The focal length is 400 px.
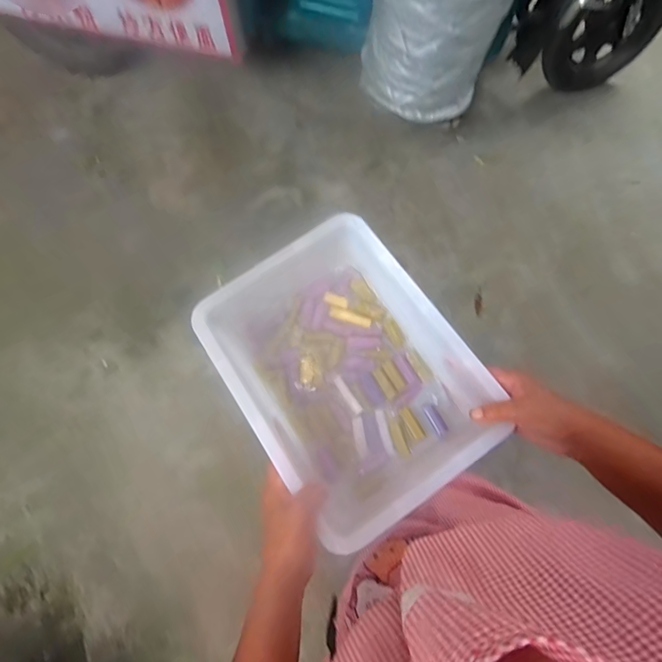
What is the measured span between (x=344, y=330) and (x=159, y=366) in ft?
3.15

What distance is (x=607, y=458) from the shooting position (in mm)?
370

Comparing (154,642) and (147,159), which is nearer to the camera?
(154,642)

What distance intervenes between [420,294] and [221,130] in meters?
1.44

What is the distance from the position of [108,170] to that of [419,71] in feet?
3.87

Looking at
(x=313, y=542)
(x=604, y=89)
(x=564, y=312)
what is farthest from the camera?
(x=604, y=89)

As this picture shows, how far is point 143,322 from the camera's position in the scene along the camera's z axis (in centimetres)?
137.9

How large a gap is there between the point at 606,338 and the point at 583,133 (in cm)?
103.0

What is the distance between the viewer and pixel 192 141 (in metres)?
1.56

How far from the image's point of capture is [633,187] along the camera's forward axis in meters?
1.56

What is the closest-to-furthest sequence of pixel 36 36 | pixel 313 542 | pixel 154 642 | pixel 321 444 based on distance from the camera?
1. pixel 313 542
2. pixel 321 444
3. pixel 154 642
4. pixel 36 36

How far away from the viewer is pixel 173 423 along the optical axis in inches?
48.55

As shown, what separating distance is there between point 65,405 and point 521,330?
4.975 feet

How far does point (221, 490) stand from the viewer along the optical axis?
1179 mm

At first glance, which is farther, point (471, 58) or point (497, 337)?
point (497, 337)

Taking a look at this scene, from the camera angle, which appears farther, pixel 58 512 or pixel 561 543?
pixel 58 512

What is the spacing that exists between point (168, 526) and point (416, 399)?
1019mm

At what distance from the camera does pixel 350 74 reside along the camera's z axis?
151.9cm

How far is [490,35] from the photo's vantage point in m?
1.08

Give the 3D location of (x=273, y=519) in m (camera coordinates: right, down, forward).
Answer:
(-0.055, 0.178, 0.375)

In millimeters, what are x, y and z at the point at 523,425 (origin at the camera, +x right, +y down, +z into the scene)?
(191, 94, 394)

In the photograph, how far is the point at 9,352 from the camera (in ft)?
4.50

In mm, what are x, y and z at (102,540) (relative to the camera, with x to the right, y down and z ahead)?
(-673, 618, 1172)
